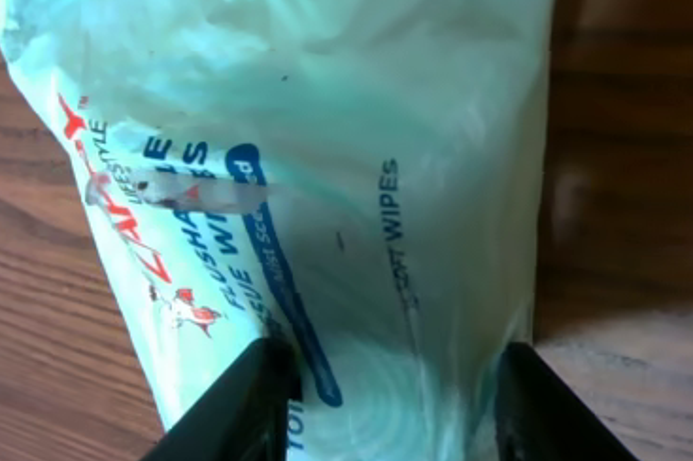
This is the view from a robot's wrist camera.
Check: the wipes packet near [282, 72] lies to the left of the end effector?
Yes.
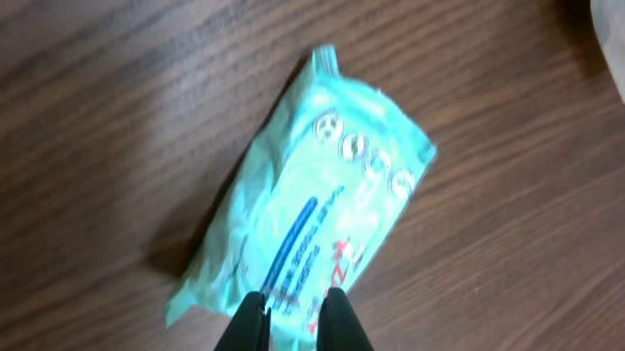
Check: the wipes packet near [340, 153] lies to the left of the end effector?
No.
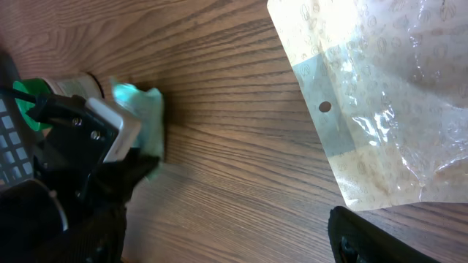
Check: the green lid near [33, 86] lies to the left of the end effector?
Yes.
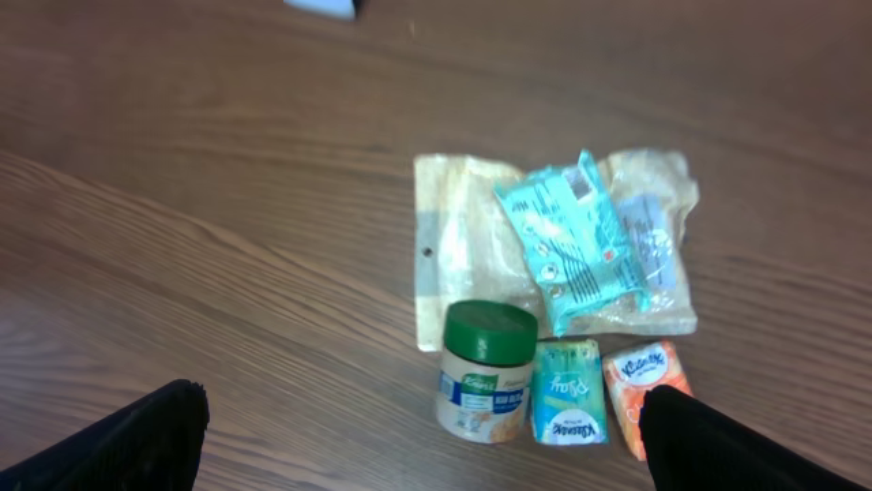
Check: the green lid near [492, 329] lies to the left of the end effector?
No.
